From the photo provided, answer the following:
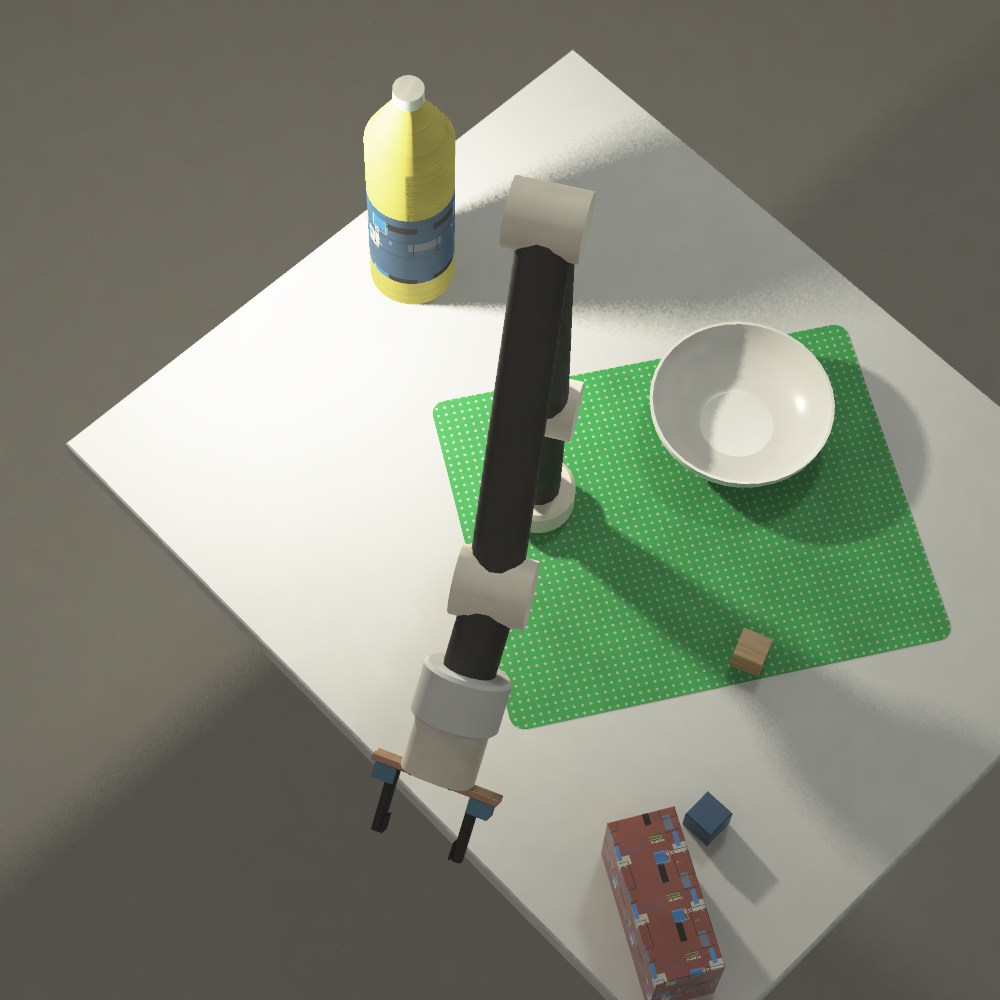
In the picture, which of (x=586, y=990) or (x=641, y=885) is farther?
(x=586, y=990)

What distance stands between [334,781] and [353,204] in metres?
0.92

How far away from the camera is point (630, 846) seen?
2.02m

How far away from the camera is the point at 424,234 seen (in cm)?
225.3

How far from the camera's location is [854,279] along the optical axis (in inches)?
134.33

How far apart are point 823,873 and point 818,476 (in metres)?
0.41

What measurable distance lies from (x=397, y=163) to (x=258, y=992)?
4.047 feet

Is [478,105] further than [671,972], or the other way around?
[478,105]

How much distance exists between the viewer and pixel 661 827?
2026mm

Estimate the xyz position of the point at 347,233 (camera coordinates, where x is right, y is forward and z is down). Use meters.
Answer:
(-0.161, 2.405, -0.281)

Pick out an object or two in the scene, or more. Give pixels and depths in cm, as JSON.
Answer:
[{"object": "box", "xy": [661, 907], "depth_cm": 199.4}, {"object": "bottle", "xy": [410, 195], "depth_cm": 218.8}]

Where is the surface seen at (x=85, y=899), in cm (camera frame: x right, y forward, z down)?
(-53.9, 296.2, 52.0)

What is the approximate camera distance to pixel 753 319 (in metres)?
2.37

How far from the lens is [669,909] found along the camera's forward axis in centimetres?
199.3

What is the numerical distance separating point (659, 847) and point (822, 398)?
524 mm

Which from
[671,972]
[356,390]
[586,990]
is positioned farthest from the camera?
[586,990]

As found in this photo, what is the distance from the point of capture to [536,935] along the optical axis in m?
2.95

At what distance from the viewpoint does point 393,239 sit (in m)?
2.26
